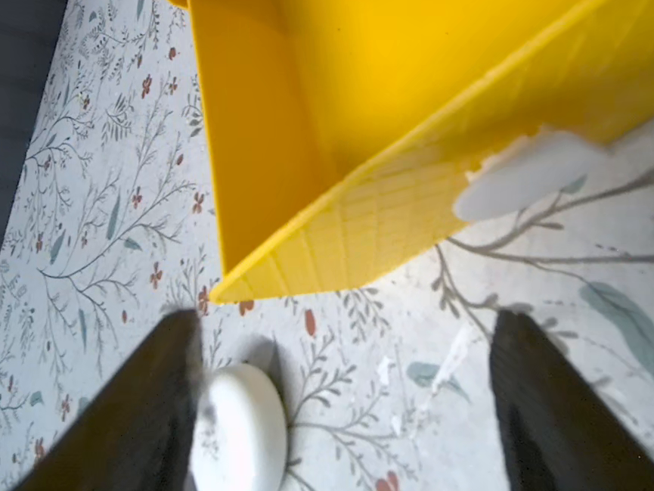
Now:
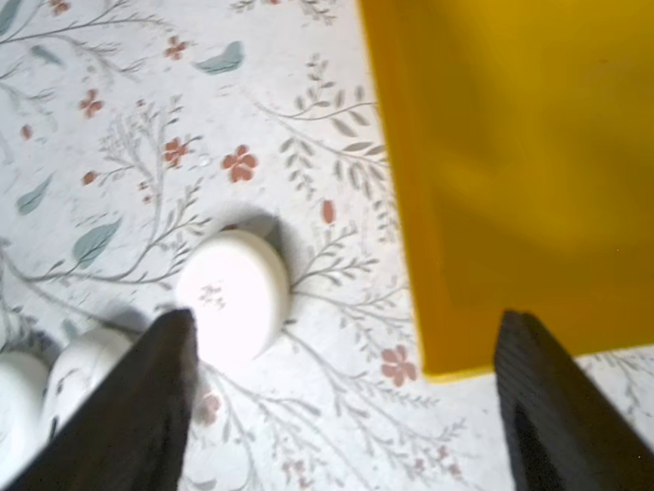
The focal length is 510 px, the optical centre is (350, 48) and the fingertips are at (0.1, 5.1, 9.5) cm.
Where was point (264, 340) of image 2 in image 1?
out of view
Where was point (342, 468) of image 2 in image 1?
out of view
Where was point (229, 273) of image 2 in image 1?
[221, 416]
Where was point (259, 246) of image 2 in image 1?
[251, 377]
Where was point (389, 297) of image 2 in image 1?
[372, 410]
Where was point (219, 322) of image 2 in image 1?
[214, 477]
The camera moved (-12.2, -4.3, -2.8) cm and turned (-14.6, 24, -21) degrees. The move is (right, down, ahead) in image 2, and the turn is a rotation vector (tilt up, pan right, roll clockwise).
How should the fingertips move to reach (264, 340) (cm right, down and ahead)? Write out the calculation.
Match in image 1: out of view, so can't triangulate
Estimated depth ≈ 20.4 cm
Right of the camera ≈ -3.4 cm
Down from the camera ≈ 10.9 cm
Offset = (right, down, depth) − fingertips = (-3.4, 10.9, 20.4) − (0.1, 5.1, 9.5) = (-3.5, 5.8, 10.9) cm
Between the fingers? no
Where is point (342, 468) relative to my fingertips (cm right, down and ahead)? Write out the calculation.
Match in image 1: out of view, so can't triangulate
Estimated depth ≈ 20.4 cm
Right of the camera ≈ -0.3 cm
Down from the camera ≈ 15.7 cm
Offset = (right, down, depth) − fingertips = (-0.3, 15.7, 20.4) − (0.1, 5.1, 9.5) = (-0.4, 10.6, 10.9) cm
Between the fingers? no
